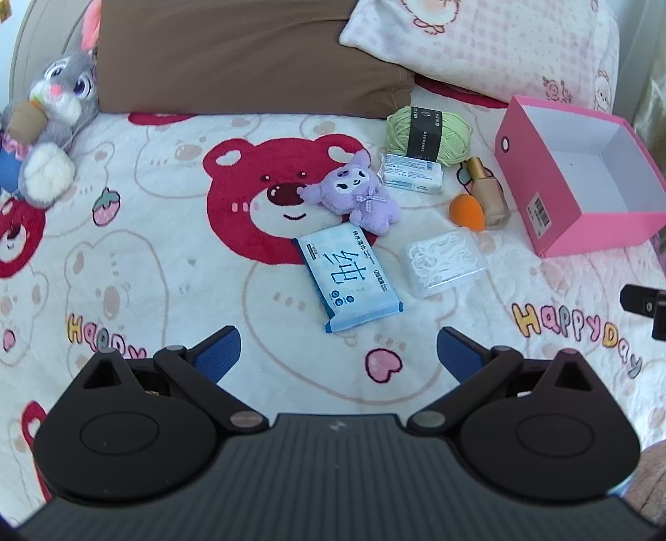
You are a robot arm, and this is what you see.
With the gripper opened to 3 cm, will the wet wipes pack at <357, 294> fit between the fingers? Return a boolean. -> False
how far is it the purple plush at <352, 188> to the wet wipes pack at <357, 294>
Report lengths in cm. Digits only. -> 12.6
